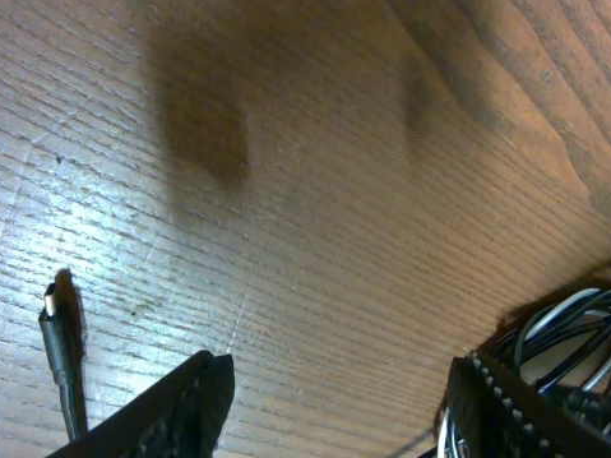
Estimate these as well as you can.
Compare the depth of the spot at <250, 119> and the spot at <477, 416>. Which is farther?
spot at <250, 119>
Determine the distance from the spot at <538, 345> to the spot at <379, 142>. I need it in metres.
0.128
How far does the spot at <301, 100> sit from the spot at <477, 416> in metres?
0.099
